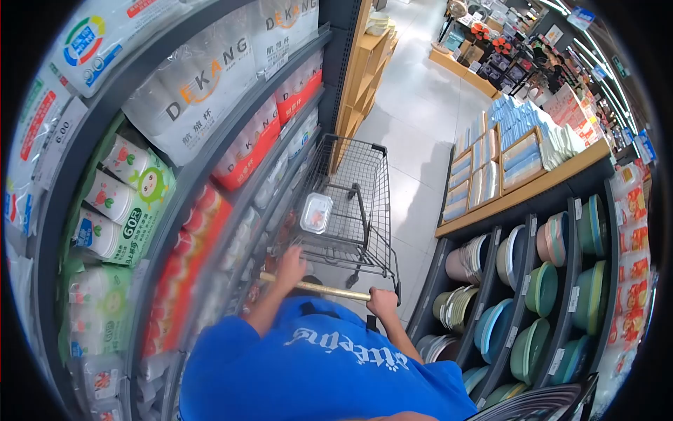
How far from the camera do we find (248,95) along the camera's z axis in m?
0.425

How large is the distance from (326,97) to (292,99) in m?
0.291

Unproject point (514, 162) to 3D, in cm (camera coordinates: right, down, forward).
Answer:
(113.4, -35.3, 97.3)

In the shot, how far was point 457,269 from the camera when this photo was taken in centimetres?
139.5

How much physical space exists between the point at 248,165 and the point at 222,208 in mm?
165

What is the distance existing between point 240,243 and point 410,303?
1462mm

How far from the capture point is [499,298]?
933mm

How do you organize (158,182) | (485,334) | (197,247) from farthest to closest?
(485,334), (197,247), (158,182)

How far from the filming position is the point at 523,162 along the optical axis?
0.870 metres

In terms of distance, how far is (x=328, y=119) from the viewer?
1083mm

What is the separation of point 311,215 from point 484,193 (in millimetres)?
1200

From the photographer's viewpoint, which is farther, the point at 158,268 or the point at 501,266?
the point at 501,266

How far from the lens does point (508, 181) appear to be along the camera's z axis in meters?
0.996

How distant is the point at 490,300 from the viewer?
37.79 inches

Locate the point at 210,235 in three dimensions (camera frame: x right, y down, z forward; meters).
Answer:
(-0.385, 0.053, 0.588)

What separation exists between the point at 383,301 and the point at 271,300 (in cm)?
34.5

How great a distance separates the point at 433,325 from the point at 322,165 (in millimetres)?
1526

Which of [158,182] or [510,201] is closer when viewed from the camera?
[158,182]

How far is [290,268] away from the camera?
63.8 centimetres

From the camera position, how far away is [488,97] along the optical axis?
96.38 inches

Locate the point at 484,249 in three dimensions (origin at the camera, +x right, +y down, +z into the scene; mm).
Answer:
(992, 205, 1175)

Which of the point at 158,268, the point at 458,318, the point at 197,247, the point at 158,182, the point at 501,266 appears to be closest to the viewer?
the point at 158,182

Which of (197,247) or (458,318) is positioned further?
(458,318)
